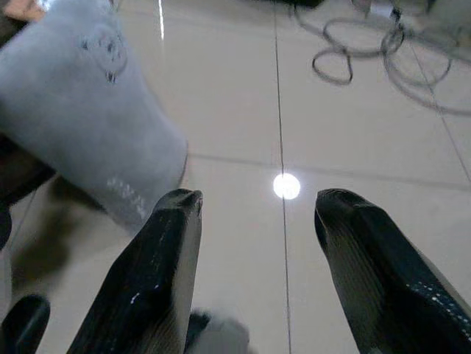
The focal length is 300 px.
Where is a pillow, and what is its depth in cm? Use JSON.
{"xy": [85, 133], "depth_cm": 44.4}
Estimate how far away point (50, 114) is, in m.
0.406
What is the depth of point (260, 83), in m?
0.918
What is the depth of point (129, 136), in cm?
50.5
